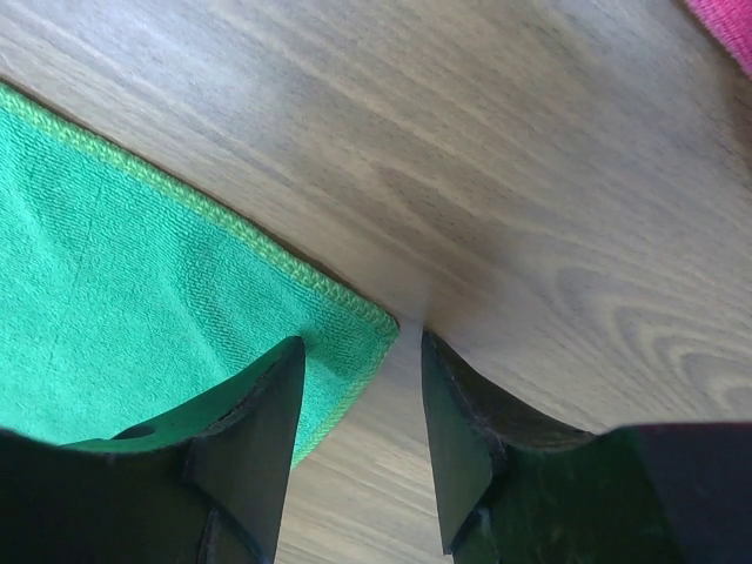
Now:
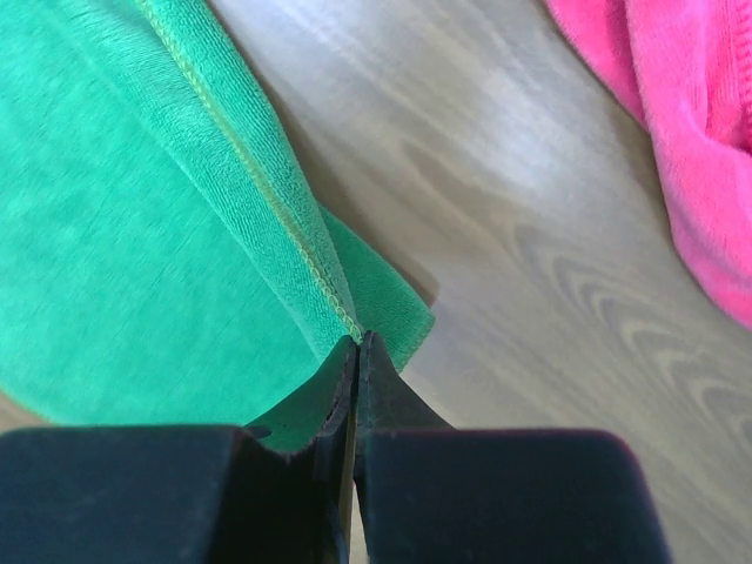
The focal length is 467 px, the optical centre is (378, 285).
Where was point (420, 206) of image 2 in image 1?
[413, 251]
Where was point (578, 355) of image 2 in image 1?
[645, 414]
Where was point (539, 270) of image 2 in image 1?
[594, 322]
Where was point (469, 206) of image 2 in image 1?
[487, 247]
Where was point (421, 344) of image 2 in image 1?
hidden
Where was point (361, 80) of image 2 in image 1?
[296, 75]
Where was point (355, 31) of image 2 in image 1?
out of view
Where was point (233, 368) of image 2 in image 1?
hidden
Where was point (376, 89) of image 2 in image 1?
[323, 88]
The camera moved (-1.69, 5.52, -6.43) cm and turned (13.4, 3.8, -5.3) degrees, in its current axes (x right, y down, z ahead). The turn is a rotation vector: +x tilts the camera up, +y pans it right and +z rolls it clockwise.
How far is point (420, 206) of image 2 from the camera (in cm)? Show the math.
In image 1: (413, 251)
Lens distortion: small
Without the rotation = (413, 251) rotated by (-13.4, -3.8, 5.3) degrees = (380, 363)
Shift in y = 363 - 206 = 157 px
Pixels from centre = 363 - 285 = 78 px
Depth = (focal length · move down - pixels from centre · move ahead) / shift = (467 · 5.52 - 78 · (-6.43)) / 157 = (2577.84 - (-501.54)) / 157 = 3079.38 / 157 = 19.6 cm
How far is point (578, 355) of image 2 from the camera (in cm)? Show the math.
In image 1: (645, 414)
Lens distortion: small
Without the rotation = (645, 414) rotated by (-13.4, -3.8, 5.3) degrees = (611, 560)
Shift in y = 560 - 355 = 205 px
Pixels from centre = 560 - 285 = 275 px
Depth = (focal length · move down - pixels from centre · move ahead) / shift = (467 · 5.52 - 275 · (-6.43)) / 205 = (2577.84 - (-1768.25)) / 205 = 4346.09 / 205 = 21.2 cm
